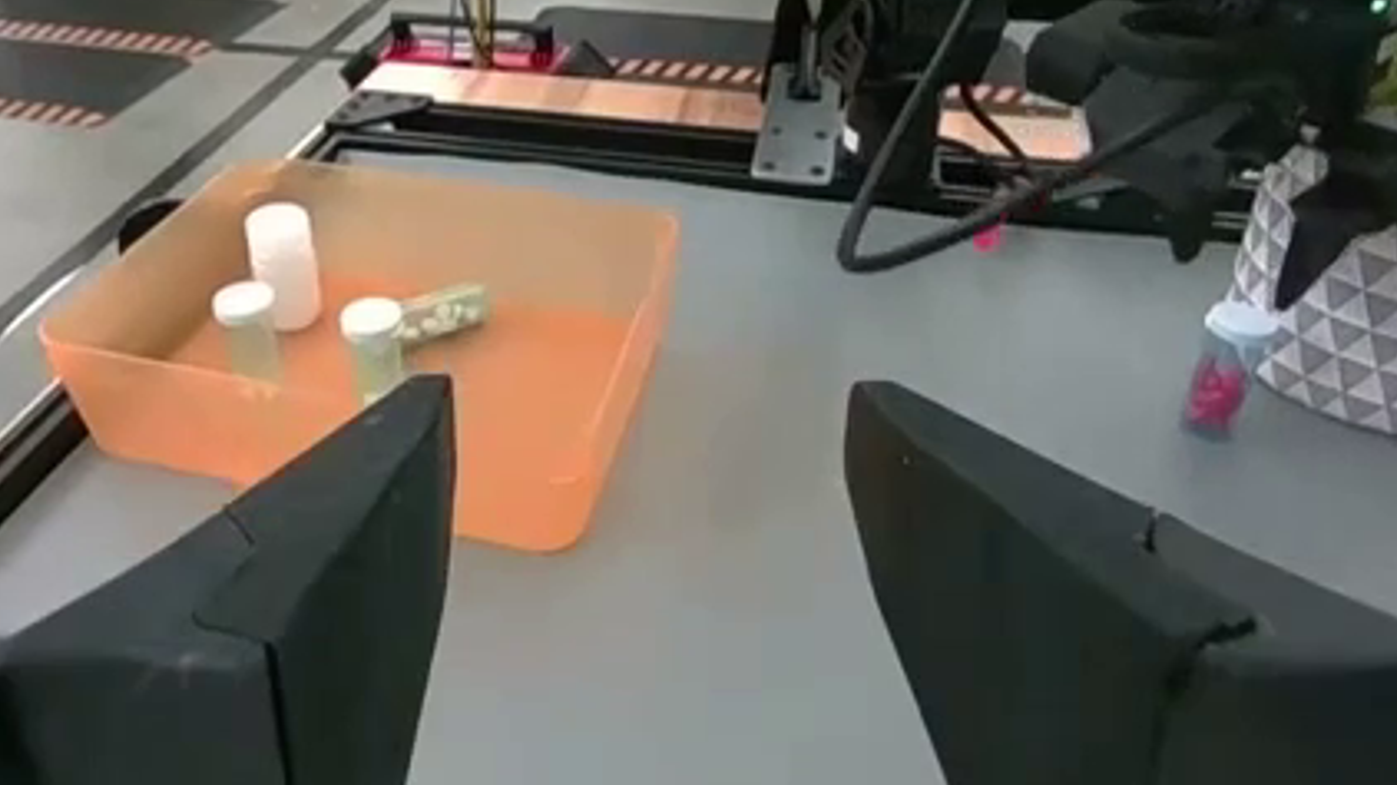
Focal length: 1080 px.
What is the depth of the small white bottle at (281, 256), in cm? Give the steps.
Physical size ≈ 6.6 cm
Opposite edges: (276, 203), (290, 328)
Apparent size = √((290 - 276)² + (328 - 203)²) = 126 px
Depth = focal length · physical size / apparent size = 1080 · 6.6 / 126 = 56.6 cm
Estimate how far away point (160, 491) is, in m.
0.466
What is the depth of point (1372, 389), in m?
0.479
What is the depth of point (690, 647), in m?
0.394
